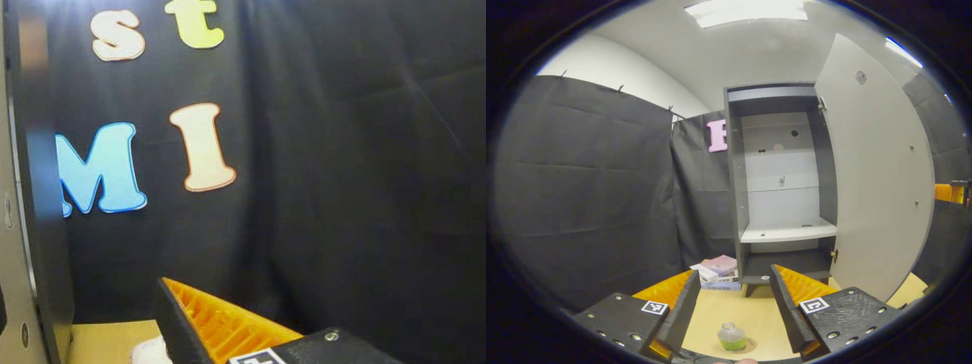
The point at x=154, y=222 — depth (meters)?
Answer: 0.911
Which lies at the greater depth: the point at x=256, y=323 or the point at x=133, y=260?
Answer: point at x=133, y=260
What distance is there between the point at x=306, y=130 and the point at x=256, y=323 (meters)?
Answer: 0.902
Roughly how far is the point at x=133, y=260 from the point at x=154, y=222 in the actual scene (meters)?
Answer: 0.138
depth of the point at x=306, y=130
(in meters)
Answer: 0.973
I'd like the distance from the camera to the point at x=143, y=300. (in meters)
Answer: 0.883
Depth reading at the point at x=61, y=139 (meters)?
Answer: 0.836
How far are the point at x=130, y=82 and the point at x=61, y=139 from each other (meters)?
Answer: 0.309
